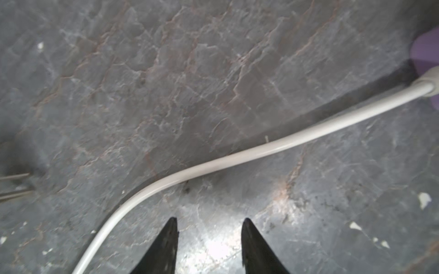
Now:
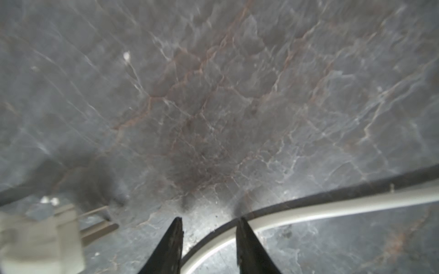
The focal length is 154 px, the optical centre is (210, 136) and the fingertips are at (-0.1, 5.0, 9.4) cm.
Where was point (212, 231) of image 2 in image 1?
[121, 192]
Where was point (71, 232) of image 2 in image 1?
out of view
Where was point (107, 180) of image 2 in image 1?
[30, 152]
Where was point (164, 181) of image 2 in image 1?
[77, 148]
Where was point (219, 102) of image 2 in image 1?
[115, 76]
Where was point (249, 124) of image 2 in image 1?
[141, 92]
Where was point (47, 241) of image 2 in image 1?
out of view
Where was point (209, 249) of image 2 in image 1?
[122, 210]
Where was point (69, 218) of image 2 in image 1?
out of view
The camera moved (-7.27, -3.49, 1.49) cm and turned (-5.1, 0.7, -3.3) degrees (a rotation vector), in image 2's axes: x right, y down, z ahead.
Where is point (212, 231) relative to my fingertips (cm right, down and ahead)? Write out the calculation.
In image 1: (121, 192)
Lens distortion: small
Corrected for the turn = (121, 192) rotated by (5.1, -0.7, 3.3) degrees = (118, 172)
Disparity in x = 118 − 212 = -94 px
Pixels from centre = 118 − 210 = -92 px
Depth = (focal length × move right − pixels from centre × move ahead) / disparity = (154 × (-7.27) − (-92) × 1.49) / (-94) = (-1119.58 − (-137.08)) / (-94) = -982.5 / (-94) = 10.5 cm
Right of the camera ≈ 0.2 cm
Down from the camera ≈ 6.1 cm
Offset = (right, down, depth) − fingertips = (0.2, 6.1, 10.5) − (-0.1, 5.0, 9.4) = (0.3, 1.1, 1.1) cm
Between the fingers? maybe
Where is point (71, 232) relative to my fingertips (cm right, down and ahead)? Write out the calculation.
In image 1: out of view, so can't triangulate
Depth by eye ≈ 7.8 cm
Right of the camera ≈ -7.0 cm
Down from the camera ≈ 4.6 cm
Offset = (right, down, depth) − fingertips = (-7.0, 4.6, 7.8) − (-0.1, 5.0, 9.4) = (-6.9, -0.4, -1.6) cm
Between the fingers? no
